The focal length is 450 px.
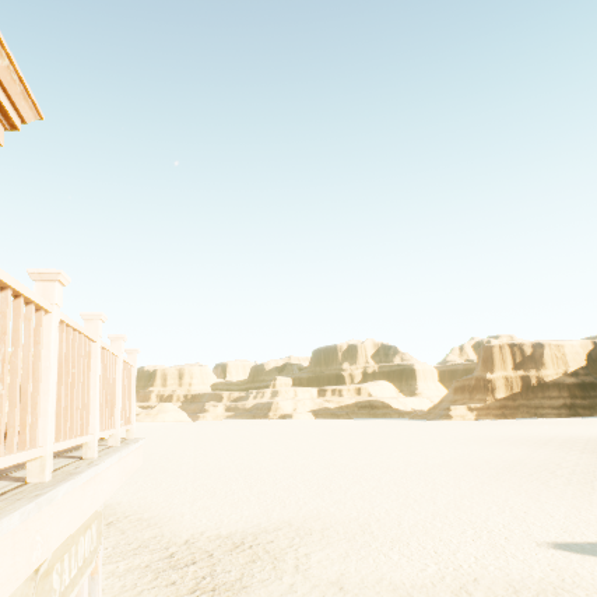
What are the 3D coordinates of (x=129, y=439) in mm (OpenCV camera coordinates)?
(-1914, 1600, 4699)

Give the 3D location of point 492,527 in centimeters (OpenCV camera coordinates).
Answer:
(580, 702, 1362)

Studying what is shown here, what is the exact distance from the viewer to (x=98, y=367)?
310cm

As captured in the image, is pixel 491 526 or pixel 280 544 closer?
pixel 280 544

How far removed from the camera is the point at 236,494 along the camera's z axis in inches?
730

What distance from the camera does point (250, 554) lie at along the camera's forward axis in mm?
10820

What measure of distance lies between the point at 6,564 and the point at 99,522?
2.47 meters

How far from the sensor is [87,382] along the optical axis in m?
2.94

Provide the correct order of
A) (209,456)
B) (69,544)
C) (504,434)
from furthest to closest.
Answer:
(504,434) → (209,456) → (69,544)

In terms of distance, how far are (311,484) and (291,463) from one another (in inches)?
320

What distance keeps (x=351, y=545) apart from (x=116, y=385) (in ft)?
33.3

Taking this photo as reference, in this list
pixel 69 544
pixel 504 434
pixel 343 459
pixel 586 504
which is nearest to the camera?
pixel 69 544

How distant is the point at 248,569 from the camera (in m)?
9.75

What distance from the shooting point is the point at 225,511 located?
50.8 ft

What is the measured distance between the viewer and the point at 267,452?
118ft

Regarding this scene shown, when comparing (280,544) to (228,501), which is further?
(228,501)

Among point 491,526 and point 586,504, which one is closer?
point 491,526

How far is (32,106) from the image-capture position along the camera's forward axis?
5982 millimetres

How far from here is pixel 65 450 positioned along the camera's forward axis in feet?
11.5

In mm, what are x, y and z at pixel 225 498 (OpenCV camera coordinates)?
(-3082, 8416, 17658)

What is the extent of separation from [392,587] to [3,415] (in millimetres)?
9734

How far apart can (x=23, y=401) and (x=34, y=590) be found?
41.0 inches

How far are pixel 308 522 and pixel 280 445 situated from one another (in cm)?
2930
